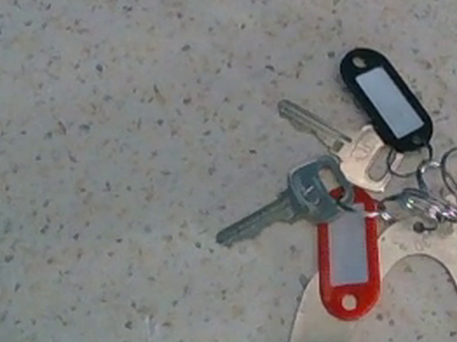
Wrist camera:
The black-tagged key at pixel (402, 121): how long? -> 4.8 centimetres
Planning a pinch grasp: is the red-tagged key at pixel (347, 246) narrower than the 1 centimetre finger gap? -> no
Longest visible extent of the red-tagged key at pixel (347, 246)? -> 3.8 centimetres
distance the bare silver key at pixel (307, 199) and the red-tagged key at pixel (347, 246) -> 2.3 centimetres
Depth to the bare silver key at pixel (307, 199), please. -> 25.6 centimetres
